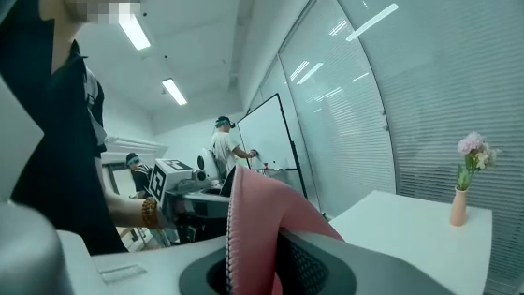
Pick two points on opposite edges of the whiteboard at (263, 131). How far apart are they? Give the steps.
Actual span: about 89.7 cm
Edges: (257, 107), (273, 168)
Span in pixels = sqrt((273 - 257)^2 + (168 - 107)^2) = 63 px
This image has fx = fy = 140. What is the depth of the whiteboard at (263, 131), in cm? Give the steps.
Distance = focal length * actual span / span in pixels = 140 * 89.7 / 63 = 199.3 cm
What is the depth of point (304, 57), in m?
1.33
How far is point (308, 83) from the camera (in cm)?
143.3
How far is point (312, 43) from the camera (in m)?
1.14
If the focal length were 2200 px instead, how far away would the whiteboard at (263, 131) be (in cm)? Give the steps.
Distance = focal length * actual span / span in pixels = 2200 * 89.7 / 63 = 3132.4 cm
